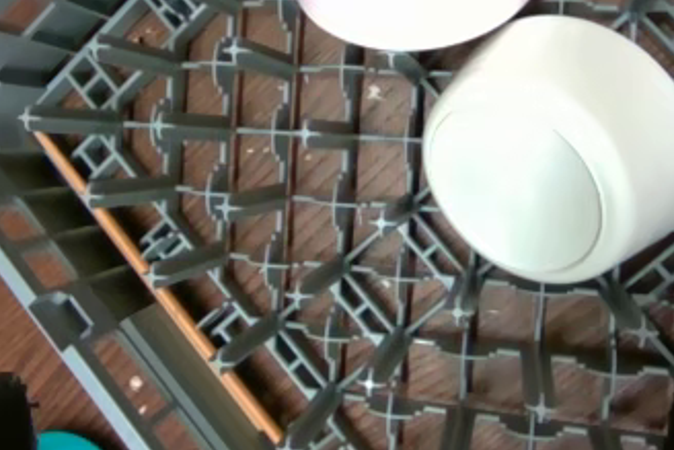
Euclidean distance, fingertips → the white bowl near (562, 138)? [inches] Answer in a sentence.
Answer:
Distance from the claw tips to the white bowl near (562, 138) is estimated at 7.0 inches.
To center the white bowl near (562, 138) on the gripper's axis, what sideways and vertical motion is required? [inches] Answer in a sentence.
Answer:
The in-plane displacement from the gripper axis to the white bowl near (562, 138) amounts to 3.1 inches right and 0.9 inches down.
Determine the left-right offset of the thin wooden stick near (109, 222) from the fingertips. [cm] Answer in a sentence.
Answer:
The lateral move that lines the hand up with the thin wooden stick near (109, 222) is 14.6 centimeters left.
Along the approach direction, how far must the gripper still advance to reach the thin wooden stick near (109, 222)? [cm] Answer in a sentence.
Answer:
Counting only the direction the gripper points, the thin wooden stick near (109, 222) is ahead of the jaw tips by 28.2 centimeters.
